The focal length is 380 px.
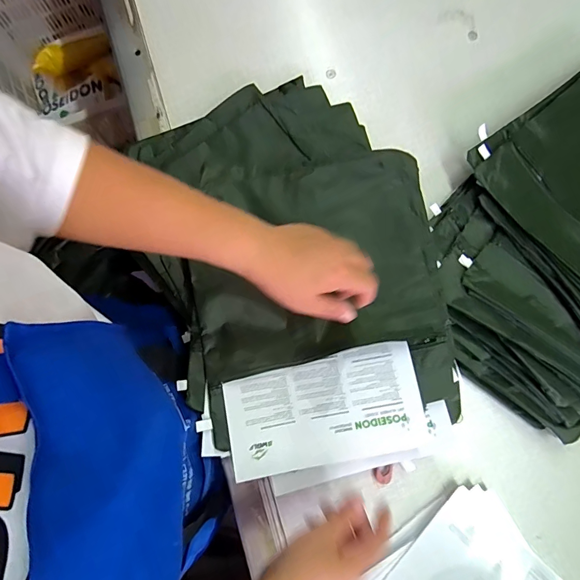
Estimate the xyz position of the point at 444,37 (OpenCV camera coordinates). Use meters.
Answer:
(0.228, -0.375, 0.566)

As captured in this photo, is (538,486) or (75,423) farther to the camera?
(538,486)

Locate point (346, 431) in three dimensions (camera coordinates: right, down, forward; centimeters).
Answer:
(6.0, 15.1, 41.0)

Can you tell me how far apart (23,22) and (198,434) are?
154.6cm

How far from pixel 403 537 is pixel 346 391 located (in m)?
0.191

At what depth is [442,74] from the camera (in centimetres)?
55.5

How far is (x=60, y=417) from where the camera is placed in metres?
0.177

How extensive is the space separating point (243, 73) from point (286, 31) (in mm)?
95

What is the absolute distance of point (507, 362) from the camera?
45.7 centimetres

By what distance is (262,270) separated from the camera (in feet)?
1.083

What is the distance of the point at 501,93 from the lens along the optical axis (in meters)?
0.545

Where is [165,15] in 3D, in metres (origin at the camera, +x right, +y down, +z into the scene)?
(-0.185, -0.410, 0.571)

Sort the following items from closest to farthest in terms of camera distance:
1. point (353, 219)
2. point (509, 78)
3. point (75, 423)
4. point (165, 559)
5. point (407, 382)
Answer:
point (75, 423), point (165, 559), point (407, 382), point (353, 219), point (509, 78)

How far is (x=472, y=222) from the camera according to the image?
19.19 inches

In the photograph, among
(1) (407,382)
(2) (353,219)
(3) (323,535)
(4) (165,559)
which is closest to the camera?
(4) (165,559)

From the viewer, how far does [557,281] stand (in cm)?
47.0

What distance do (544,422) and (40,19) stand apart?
1740 mm

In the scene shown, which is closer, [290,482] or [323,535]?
[323,535]

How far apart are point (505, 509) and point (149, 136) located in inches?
25.88

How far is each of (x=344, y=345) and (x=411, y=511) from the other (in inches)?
8.84

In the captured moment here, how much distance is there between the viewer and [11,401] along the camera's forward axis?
166 mm

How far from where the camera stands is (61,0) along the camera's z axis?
4.054 feet

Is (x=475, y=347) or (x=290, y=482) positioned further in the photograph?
(x=475, y=347)
